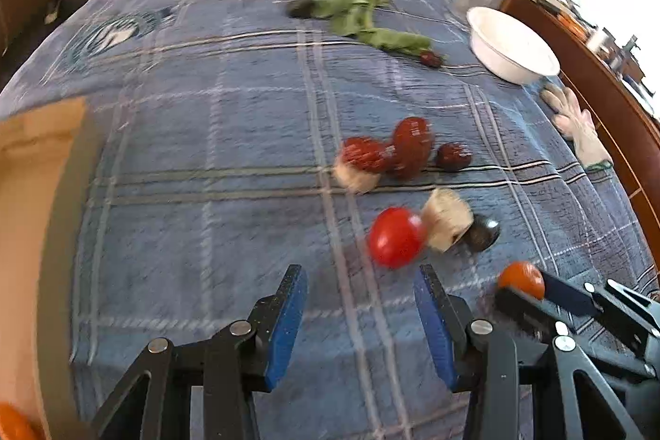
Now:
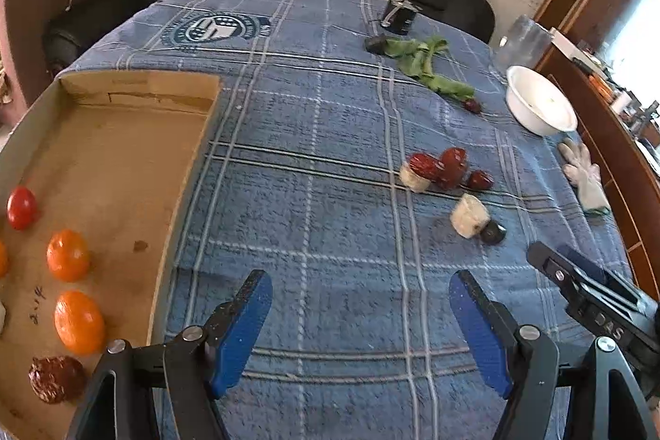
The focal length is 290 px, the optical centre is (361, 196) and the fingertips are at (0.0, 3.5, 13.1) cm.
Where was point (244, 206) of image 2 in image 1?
[128, 265]
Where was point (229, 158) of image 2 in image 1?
[111, 199]
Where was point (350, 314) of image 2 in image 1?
[286, 397]
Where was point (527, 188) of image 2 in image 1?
[515, 154]
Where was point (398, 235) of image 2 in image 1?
[340, 266]
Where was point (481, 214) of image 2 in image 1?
[460, 217]
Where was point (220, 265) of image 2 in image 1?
[114, 352]
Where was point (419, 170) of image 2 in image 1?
[361, 163]
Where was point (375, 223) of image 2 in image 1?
[302, 254]
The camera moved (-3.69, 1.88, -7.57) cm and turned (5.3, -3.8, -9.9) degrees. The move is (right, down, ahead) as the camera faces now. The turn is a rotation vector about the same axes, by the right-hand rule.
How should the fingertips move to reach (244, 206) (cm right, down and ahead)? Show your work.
Same point in image 1: (128, 265)
Lens distortion: too large to triangulate
Depth by eye: about 19.3 cm
Right of the camera: about -8.2 cm
Down from the camera: about 0.7 cm
Offset = (right, down, depth) - fingertips = (-8.2, 0.7, 19.3) - (0.0, 3.5, 13.1) = (-8.2, -2.8, 6.2) cm
Between the fingers? no
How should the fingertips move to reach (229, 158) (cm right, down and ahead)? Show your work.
Same point in image 1: (111, 199)
Lens distortion: too large to triangulate
Depth by eye: about 21.1 cm
Right of the camera: about -10.4 cm
Down from the camera: about -3.0 cm
Offset = (right, down, depth) - fingertips = (-10.4, -3.0, 21.1) - (0.0, 3.5, 13.1) = (-10.4, -6.5, 8.0) cm
Between the fingers? no
